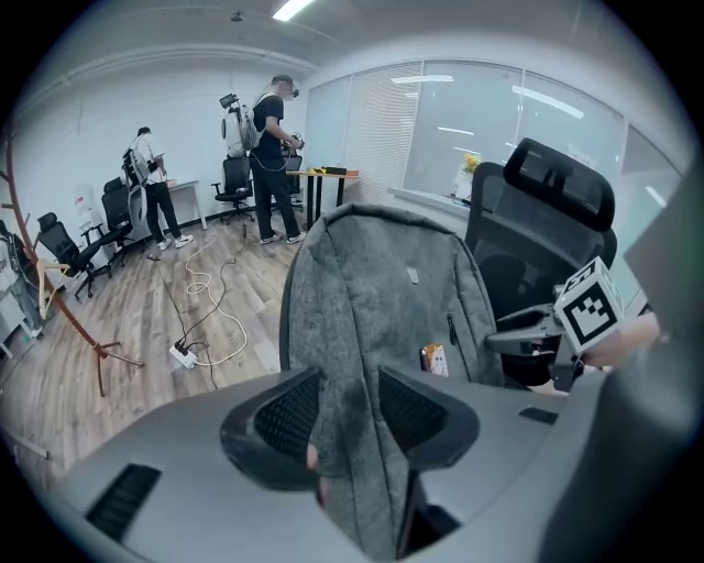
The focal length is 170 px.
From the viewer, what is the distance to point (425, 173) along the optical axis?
1.560 metres

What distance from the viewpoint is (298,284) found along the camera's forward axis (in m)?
0.118

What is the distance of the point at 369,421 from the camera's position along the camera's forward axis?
0.350 feet

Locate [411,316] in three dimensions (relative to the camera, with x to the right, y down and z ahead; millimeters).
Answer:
(65, 34, 167)

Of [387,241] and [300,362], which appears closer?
[300,362]

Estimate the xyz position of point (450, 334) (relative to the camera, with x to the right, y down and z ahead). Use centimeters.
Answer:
(14.1, 7.2, 20.9)

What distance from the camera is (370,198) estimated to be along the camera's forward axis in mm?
2178

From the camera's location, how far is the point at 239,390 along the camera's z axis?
2.58 inches

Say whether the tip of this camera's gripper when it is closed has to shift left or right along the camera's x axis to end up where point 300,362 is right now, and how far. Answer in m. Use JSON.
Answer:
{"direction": "left", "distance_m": 0.047}

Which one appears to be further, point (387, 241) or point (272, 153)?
point (272, 153)

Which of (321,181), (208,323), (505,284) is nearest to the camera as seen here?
(505,284)

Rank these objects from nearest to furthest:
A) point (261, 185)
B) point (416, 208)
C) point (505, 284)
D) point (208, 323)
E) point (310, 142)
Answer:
point (505, 284), point (416, 208), point (208, 323), point (261, 185), point (310, 142)

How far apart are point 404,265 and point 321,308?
0.114 metres

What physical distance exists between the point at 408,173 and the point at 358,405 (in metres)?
2.211

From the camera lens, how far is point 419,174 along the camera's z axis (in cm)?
160.8

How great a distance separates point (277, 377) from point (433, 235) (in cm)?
25.6

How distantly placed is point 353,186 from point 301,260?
259.1 cm

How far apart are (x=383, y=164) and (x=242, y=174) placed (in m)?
2.145

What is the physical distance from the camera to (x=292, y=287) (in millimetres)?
117

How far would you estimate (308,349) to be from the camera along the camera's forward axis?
0.110m

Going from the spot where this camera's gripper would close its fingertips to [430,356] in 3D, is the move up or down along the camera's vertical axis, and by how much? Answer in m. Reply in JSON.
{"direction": "down", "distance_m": 0.027}

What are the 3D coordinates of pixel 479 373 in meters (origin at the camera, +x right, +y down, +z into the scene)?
(0.193, 0.134, 0.194)

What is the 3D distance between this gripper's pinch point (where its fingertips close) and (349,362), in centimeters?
1.5

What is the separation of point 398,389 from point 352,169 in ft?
8.873

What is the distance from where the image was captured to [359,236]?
0.161 meters

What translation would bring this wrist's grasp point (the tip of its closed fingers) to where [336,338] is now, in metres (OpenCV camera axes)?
(-0.019, -0.012, 0.011)

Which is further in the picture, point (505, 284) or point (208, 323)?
point (208, 323)
